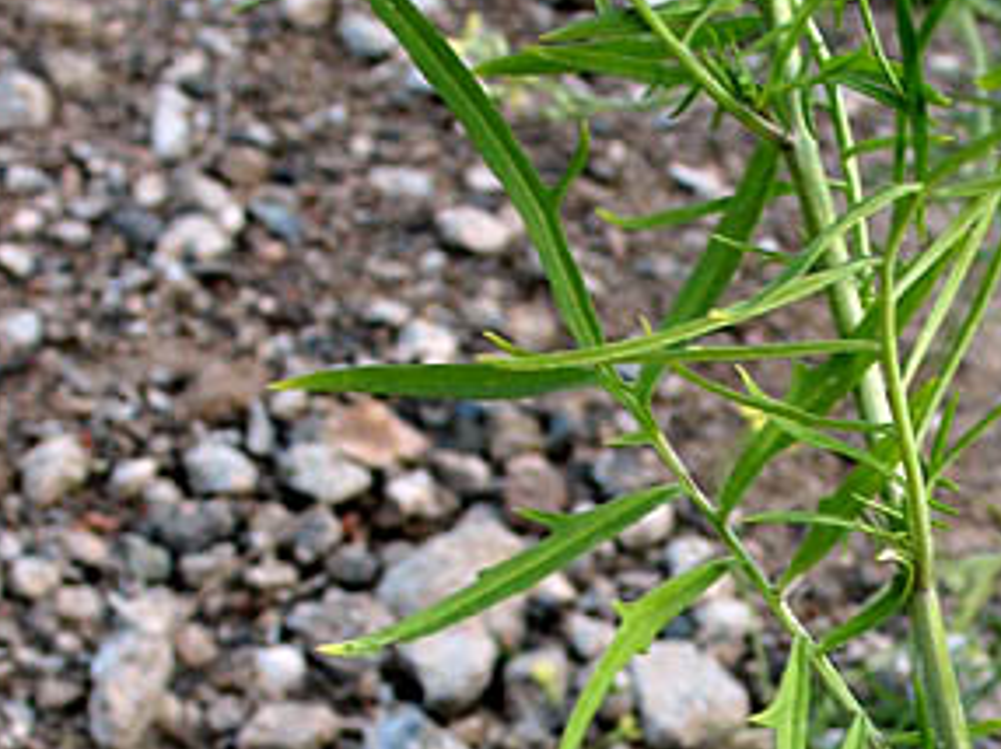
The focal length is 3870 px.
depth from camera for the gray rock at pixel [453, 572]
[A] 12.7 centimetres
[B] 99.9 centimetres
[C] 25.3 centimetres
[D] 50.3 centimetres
B
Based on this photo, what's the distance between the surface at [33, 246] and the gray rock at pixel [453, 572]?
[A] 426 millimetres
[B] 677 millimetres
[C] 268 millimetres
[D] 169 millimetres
D
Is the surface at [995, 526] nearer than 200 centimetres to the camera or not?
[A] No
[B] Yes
B
